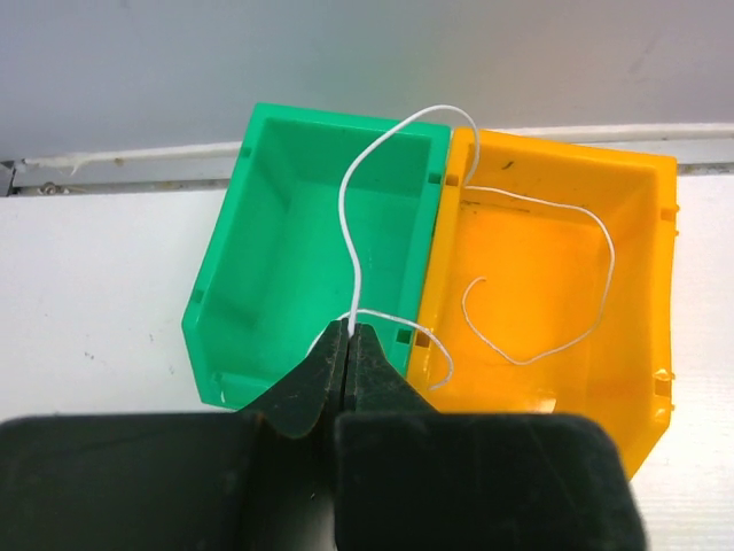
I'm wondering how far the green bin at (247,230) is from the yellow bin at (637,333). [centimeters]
About 22.0 cm, straight-line.
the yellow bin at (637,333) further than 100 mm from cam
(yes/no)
Yes
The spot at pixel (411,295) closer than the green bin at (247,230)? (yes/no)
Yes
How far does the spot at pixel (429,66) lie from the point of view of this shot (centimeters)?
The spot at pixel (429,66) sits about 28.4 cm away.
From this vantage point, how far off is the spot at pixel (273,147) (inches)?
Approximately 11.0 in.
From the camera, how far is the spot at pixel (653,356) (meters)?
Depth: 0.208 m.
